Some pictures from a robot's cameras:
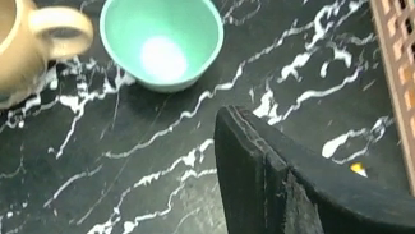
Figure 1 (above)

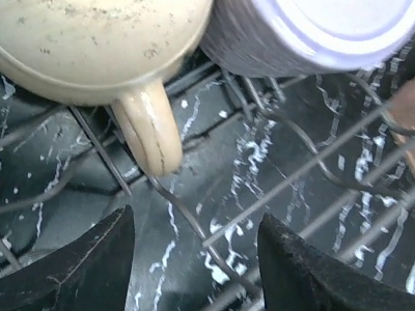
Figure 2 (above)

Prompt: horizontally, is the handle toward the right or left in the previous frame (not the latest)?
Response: left

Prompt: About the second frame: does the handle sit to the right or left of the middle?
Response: left

